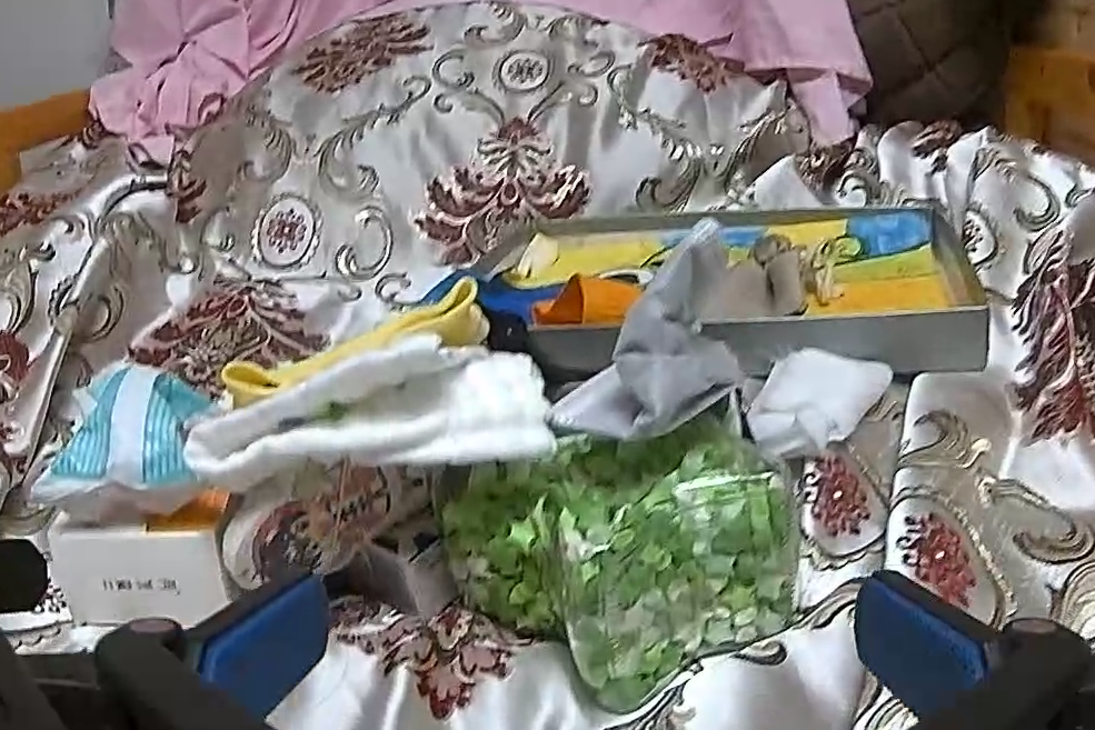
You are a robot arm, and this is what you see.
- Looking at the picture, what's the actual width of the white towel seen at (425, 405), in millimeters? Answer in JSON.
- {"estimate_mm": 39}
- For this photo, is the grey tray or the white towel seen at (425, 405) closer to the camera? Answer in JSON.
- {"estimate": "white towel"}
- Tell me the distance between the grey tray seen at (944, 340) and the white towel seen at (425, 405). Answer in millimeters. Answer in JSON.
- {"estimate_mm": 286}
